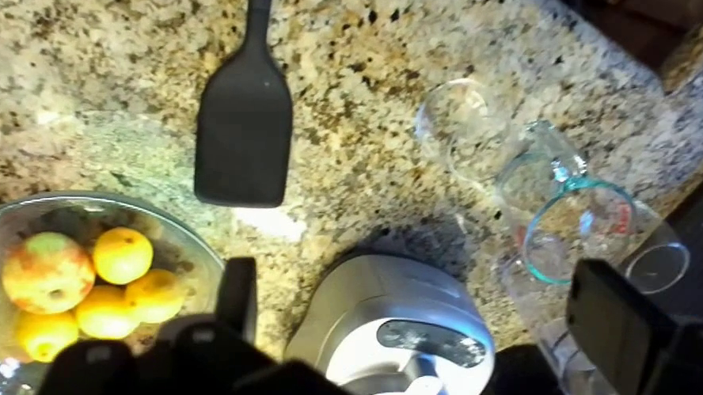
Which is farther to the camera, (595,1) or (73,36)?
(595,1)

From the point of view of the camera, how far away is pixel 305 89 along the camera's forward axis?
581 millimetres

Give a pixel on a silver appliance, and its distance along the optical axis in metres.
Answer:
(384, 286), 0.617 metres

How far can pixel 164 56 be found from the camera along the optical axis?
21.17 inches

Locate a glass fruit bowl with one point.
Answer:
(74, 204)

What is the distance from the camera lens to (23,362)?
1.869 feet

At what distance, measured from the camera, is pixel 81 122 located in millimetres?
551

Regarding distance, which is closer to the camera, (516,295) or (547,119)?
(547,119)

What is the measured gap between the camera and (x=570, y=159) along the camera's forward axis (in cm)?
55.6

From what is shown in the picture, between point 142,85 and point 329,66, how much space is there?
18.1 cm

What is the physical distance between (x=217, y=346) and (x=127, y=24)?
0.482 metres

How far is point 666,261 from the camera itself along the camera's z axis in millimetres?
673

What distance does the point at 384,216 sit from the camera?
67.1 centimetres

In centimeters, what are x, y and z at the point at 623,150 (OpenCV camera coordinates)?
(30.7, -5.3, 69.1)

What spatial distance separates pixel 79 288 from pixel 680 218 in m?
0.699

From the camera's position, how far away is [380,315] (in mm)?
586

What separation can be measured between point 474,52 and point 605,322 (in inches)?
19.30

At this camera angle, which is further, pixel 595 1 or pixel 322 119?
pixel 595 1

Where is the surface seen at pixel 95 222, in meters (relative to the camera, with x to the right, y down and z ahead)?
(-0.266, 0.025, 0.585)

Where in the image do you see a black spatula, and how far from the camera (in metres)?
(244, 130), 0.578 metres
